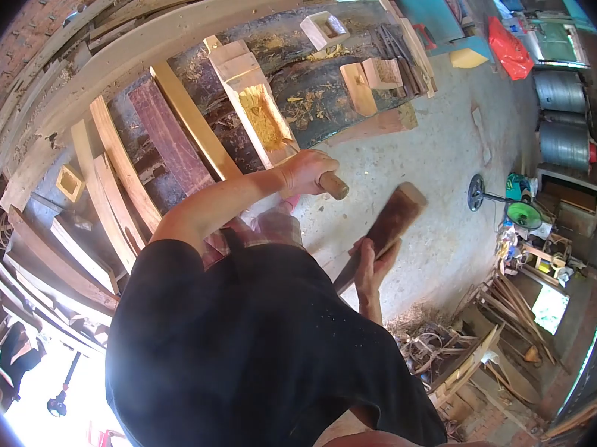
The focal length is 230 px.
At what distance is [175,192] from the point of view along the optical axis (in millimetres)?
482

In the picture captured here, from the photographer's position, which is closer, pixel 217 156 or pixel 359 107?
pixel 217 156

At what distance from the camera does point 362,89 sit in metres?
0.53

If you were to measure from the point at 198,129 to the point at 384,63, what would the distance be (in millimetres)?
531

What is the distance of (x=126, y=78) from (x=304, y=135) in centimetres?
74.2

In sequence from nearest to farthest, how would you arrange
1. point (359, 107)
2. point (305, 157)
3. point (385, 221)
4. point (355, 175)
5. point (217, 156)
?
1. point (385, 221)
2. point (305, 157)
3. point (217, 156)
4. point (359, 107)
5. point (355, 175)

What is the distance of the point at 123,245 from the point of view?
0.45m

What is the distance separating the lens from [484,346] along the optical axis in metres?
1.25

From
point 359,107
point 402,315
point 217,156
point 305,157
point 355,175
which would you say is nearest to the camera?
point 305,157

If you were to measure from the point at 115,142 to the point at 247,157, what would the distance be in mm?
337

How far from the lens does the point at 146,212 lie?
45.7cm

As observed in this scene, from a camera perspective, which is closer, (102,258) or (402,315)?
(102,258)

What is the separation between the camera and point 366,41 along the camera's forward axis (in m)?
0.51

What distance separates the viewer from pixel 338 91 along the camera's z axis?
534mm

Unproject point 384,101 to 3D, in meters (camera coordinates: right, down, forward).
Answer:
(0.254, -0.361, 0.578)

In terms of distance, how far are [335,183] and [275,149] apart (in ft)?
0.58

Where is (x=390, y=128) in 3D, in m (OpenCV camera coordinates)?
(0.337, -0.348, 0.742)

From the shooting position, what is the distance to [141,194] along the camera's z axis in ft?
1.47

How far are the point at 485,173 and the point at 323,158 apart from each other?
260.6cm

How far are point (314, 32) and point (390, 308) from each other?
208.5 centimetres

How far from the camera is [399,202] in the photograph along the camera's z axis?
28.8 cm

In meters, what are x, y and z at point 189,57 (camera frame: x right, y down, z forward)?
(-0.262, -0.397, 0.396)

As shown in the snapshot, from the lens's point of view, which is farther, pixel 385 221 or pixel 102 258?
pixel 102 258
